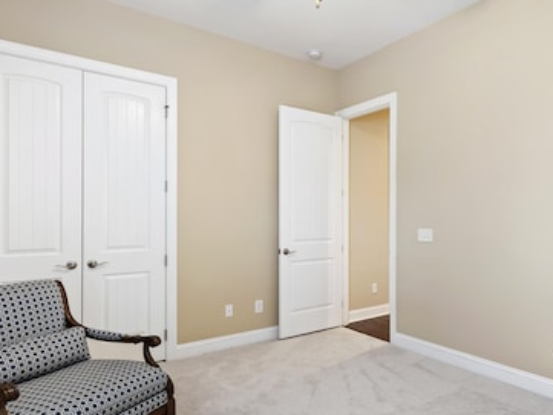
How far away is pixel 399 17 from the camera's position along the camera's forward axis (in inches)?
132

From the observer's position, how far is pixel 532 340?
8.24 ft

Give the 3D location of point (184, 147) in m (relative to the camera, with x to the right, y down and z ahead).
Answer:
(-0.76, -0.51, 3.81)

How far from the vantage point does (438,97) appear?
3347mm

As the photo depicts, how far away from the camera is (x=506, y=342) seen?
2683 mm

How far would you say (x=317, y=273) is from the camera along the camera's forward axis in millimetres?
4273

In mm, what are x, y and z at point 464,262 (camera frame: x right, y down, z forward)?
(1558, 456, 3048)

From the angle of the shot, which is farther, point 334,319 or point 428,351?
point 334,319

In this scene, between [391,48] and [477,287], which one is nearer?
[477,287]

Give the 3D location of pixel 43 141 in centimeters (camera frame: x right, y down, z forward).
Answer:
(-160, -45, 327)

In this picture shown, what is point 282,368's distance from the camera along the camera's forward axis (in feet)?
10.7

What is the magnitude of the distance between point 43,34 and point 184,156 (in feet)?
4.12

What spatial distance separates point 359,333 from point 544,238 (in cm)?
223

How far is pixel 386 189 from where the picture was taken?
195 inches

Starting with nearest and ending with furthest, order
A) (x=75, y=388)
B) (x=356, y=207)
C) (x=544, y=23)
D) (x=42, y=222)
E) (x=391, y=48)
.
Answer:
(x=75, y=388) < (x=544, y=23) < (x=42, y=222) < (x=391, y=48) < (x=356, y=207)

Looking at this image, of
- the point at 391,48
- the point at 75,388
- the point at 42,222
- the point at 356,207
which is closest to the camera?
the point at 75,388

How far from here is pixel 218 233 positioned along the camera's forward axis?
155 inches

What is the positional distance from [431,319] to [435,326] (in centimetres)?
8

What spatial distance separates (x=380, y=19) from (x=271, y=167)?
1715mm

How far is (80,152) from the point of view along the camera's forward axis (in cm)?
339

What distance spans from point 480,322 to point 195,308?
97.4 inches

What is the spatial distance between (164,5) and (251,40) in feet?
2.70

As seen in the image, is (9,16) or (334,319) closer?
(9,16)
